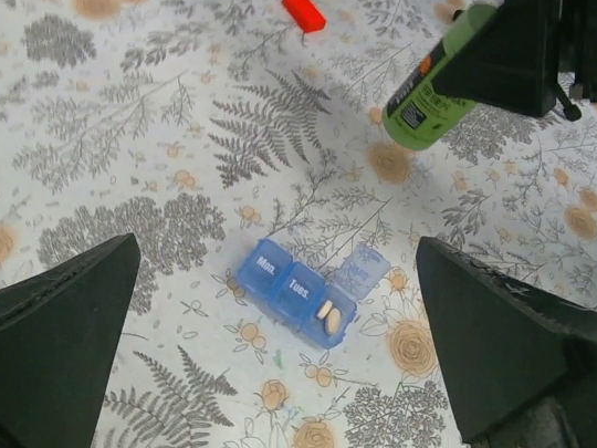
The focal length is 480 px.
- Determine the axial distance between the fingertips and the green bottle located at (425,113). Tell me briefly.
- About 173 millimetres, forward only.
- How far forward until the jaws are level with the blue pill box located at (278,279)? Tell me briefly.
- About 85 millimetres, forward only.
- Is the green bottle located at (425,113) further left than the gripper is? Answer yes or no.
- no
